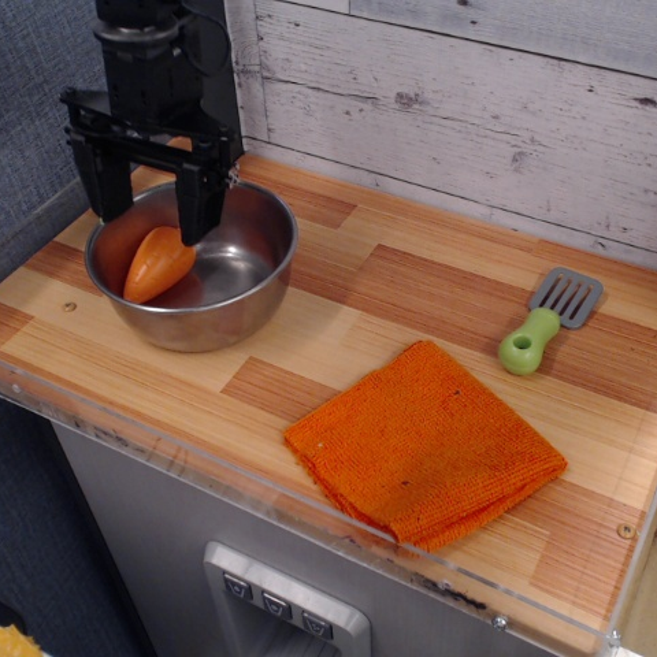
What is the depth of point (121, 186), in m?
0.468
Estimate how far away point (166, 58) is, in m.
0.402
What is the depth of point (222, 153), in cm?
41.6
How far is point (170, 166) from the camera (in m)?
0.431
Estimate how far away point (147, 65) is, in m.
0.393
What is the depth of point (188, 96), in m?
0.430
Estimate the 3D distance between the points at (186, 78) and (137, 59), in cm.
3.6
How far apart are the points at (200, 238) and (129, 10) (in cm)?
11.8
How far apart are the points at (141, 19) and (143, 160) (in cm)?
7.7
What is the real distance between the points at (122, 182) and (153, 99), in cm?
7.8
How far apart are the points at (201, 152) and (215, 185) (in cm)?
1.8
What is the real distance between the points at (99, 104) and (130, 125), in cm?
2.8
